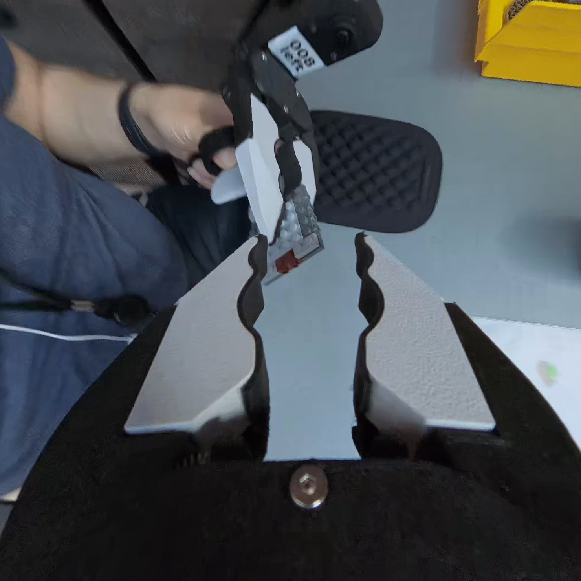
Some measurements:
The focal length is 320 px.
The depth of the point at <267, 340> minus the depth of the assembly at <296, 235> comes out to 17 centimetres.
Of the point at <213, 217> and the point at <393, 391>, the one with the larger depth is the point at <213, 217>.
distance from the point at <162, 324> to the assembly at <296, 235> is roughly 11 centimetres
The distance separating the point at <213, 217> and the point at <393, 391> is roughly 41 centimetres.
